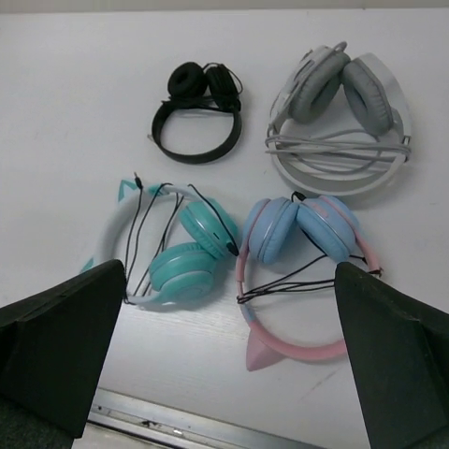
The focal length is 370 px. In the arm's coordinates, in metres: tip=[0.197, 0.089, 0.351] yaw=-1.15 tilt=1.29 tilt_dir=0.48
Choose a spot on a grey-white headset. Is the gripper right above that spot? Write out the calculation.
Grey-white headset: pixel (353, 167)
Going straight down, the gripper lands at: (291, 343)
Offset right in the image ≈ 0.097 m
Offset up in the image ≈ 0.242 m
Image right, in the arm's axes = (cos(yaw), sin(yaw)) = (cos(-1.15), sin(-1.15)) = (0.408, -0.913)
Image up, in the arm's axes = (-sin(yaw), cos(yaw)) = (0.913, 0.408)
Move = offset right × image right + offset up × image up = 0.097 × (0.408, -0.913) + 0.242 × (0.913, 0.408) = (0.261, 0.010) m
Target = tip + move = (0.197, 0.089) + (0.261, 0.010) = (0.458, 0.099) m
Distance to move = √(0.261² + 0.010²) = 0.261 m
Lined up (within 0.02 m)? 0.261 ≥ 0.02, so no
